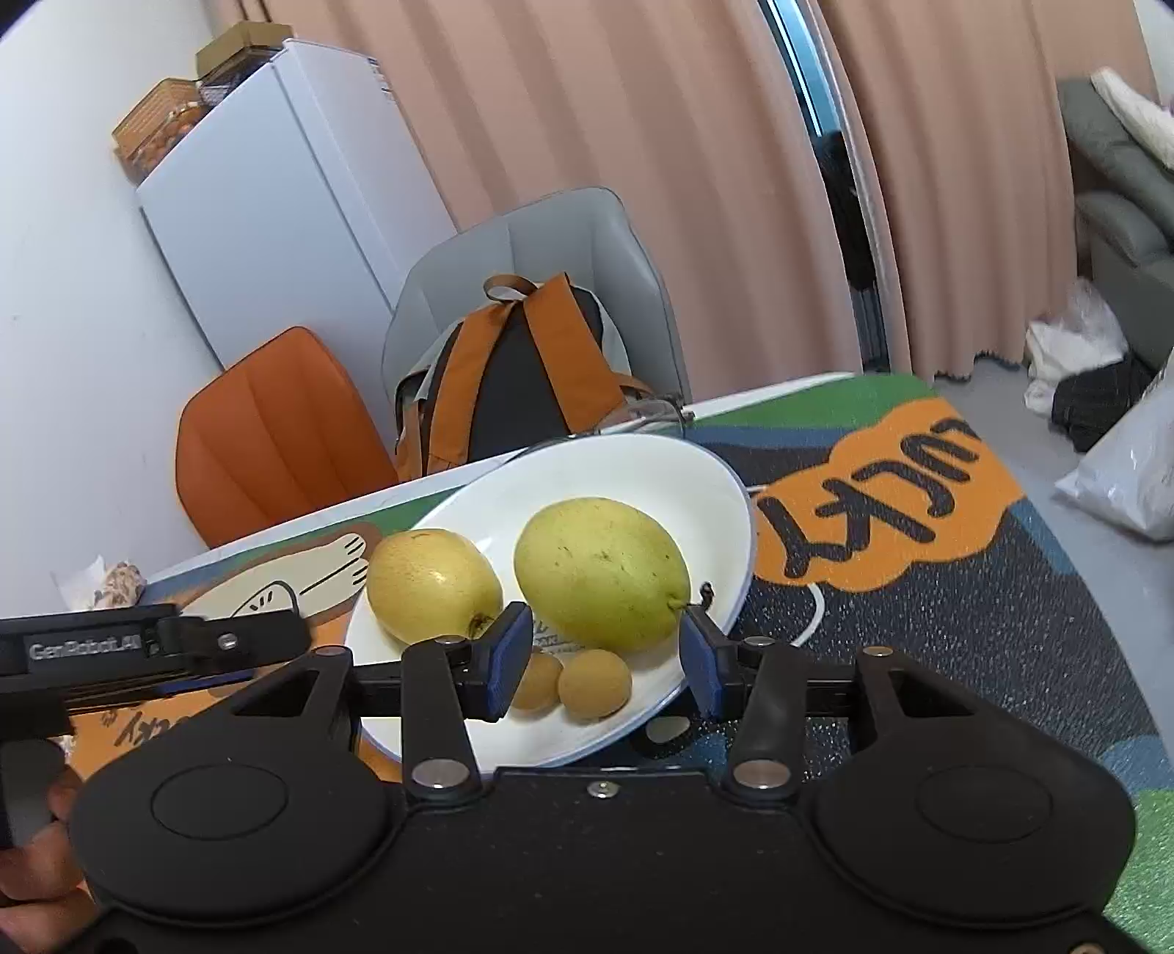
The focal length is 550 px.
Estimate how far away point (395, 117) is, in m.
1.083
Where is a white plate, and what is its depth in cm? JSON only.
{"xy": [687, 488], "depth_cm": 26.5}
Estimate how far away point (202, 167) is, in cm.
78.0
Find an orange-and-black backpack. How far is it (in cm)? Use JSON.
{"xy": [519, 376], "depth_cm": 65.2}
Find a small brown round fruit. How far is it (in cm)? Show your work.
Location: (596, 680)
Edge pixels: (558, 684), (631, 684)
Span in pixels = 631 - 558 = 73 px
Physical span ≈ 2.8 cm
Depth = focal length * physical span / span in pixels = 550 * 2.8 / 73 = 21.1 cm
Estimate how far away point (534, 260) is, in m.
0.739
